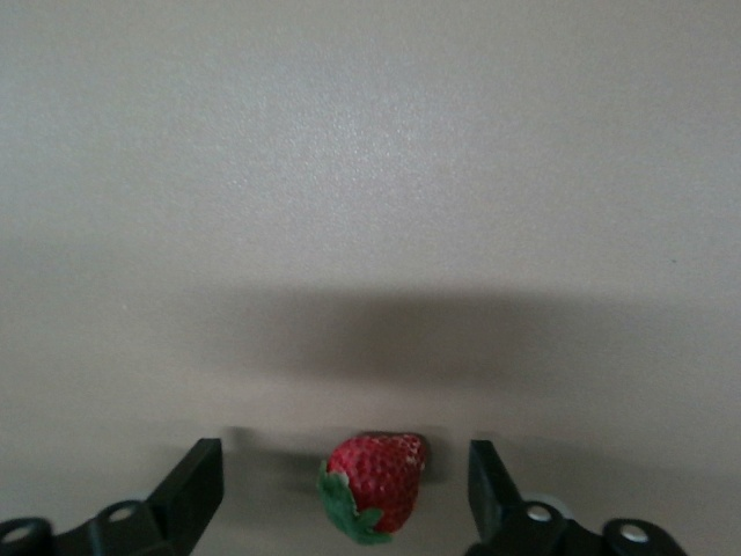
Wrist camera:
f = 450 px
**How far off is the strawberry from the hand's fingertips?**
29 mm.

